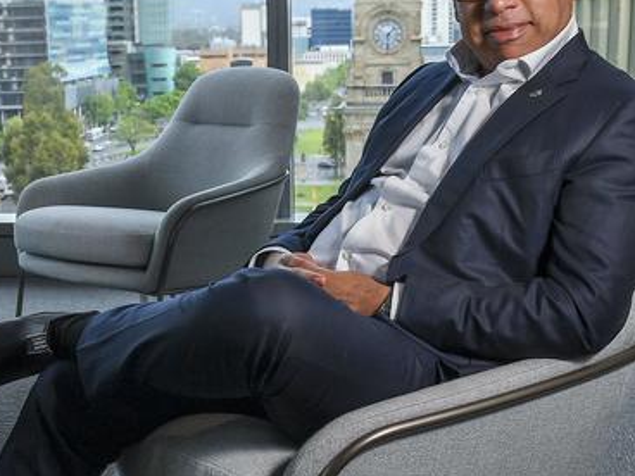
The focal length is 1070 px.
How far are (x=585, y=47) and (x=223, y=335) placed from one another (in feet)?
2.51

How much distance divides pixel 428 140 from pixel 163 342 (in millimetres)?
697

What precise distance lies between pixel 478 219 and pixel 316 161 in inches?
114

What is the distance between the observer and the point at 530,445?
1475 millimetres

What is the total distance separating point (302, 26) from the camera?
14.3 ft

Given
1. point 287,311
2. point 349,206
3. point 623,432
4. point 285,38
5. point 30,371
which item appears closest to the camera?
point 287,311

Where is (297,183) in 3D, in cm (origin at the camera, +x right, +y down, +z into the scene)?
(-8, -23, 451)

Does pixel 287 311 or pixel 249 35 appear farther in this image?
pixel 249 35

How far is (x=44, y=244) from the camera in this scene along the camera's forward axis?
3230 millimetres

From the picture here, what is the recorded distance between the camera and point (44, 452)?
5.07 feet

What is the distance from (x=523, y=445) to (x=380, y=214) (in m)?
0.54

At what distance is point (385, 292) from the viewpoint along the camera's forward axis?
1.63 m

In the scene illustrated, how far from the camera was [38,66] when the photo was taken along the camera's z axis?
4.51 metres

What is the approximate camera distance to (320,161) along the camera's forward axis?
4512mm

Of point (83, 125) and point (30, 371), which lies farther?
point (83, 125)

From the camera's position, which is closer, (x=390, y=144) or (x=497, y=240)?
(x=497, y=240)

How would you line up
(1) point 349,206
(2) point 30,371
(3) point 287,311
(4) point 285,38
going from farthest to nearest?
(4) point 285,38, (1) point 349,206, (2) point 30,371, (3) point 287,311

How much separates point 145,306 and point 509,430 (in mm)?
548

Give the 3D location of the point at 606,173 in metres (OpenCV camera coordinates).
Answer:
(0.40, -0.09, 1.52)

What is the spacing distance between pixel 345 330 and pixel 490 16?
0.63 m

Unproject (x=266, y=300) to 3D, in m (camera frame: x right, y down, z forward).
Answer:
(-0.07, 0.09, 1.44)

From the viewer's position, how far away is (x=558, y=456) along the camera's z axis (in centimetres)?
152

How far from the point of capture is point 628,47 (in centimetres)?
424
